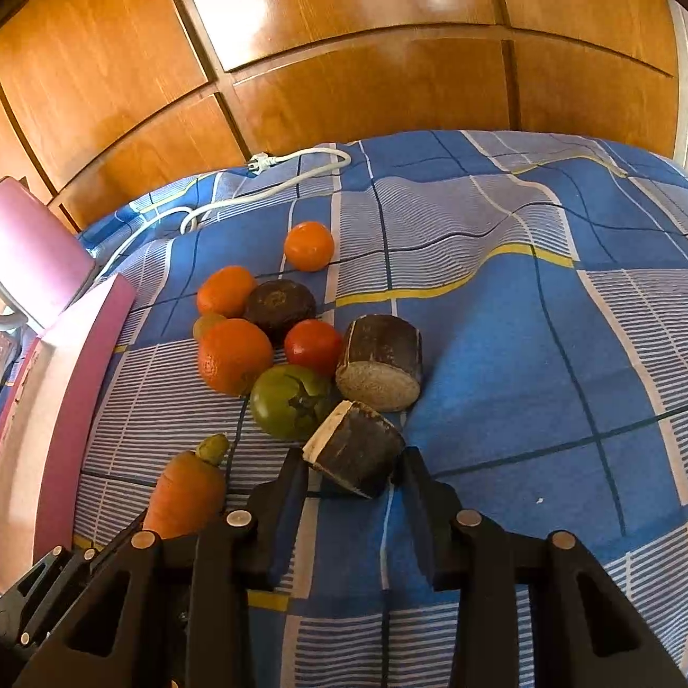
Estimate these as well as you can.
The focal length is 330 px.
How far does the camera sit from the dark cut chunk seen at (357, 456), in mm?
106
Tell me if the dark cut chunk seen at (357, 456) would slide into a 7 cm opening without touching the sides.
Yes.
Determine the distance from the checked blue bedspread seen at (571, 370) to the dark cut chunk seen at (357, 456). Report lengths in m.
0.106
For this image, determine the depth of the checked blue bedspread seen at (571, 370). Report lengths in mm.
127
